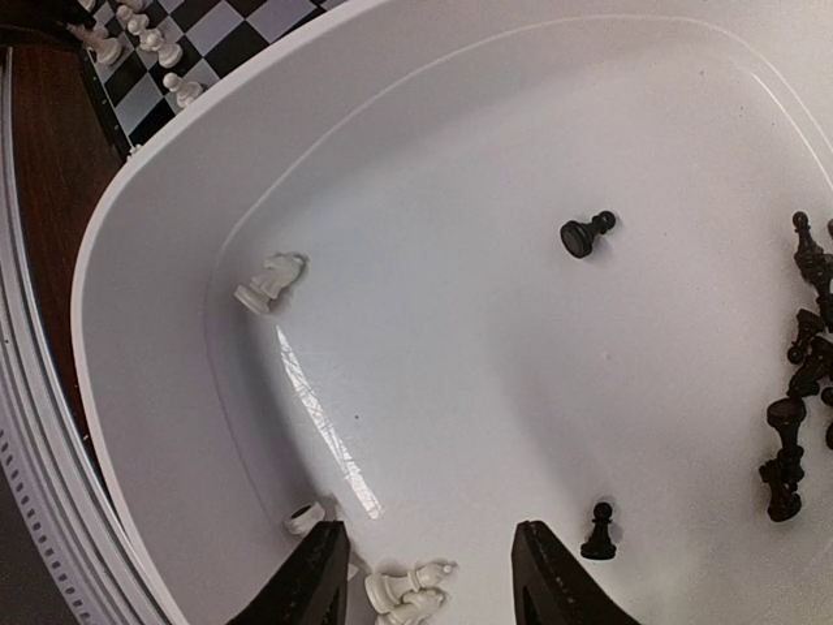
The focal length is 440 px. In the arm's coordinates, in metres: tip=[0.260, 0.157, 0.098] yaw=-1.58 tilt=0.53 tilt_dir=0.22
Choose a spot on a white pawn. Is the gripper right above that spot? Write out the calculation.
White pawn: pixel (385, 591)
Going straight down, the gripper lands at: (457, 460)
Offset right in the picture ≈ -0.031 m
Offset up in the picture ≈ -0.061 m
Picture right, in the arm's axes = (cos(yaw), sin(yaw)) = (cos(-1.58), sin(-1.58)) = (-0.009, -1.000)
Picture up, in the arm's axes = (-sin(yaw), cos(yaw)) = (1.000, -0.009)
Move = offset right × picture right + offset up × picture up = -0.031 × (-0.009, -1.000) + (-0.061) × (1.000, -0.009) = (-0.061, 0.032) m
New position = tip + move = (0.260, 0.157) + (-0.061, 0.032) = (0.199, 0.189) m
Distance to move = √((-0.061)² + 0.032²) = 0.069 m
Lined up (within 0.02 m)? 0.069 ≥ 0.02, so no
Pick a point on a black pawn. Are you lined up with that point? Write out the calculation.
Black pawn: pixel (600, 547)
Going straight down, the gripper lands at: (457, 460)
Offset right in the picture ≈ 0.060 m
Offset up in the picture ≈ -0.038 m
Picture right, in the arm's axes = (cos(yaw), sin(yaw)) = (cos(-1.58), sin(-1.58)) = (-0.009, -1.000)
Picture up, in the arm's axes = (-sin(yaw), cos(yaw)) = (1.000, -0.009)
Move = offset right × picture right + offset up × picture up = 0.060 × (-0.009, -1.000) + (-0.038) × (1.000, -0.009) = (-0.039, -0.060) m
New position = tip + move = (0.260, 0.157) + (-0.039, -0.060) = (0.221, 0.097) m
Distance to move = √((-0.039)² + (-0.060)²) = 0.072 m
Lined up (within 0.02 m)? 0.072 ≥ 0.02, so no
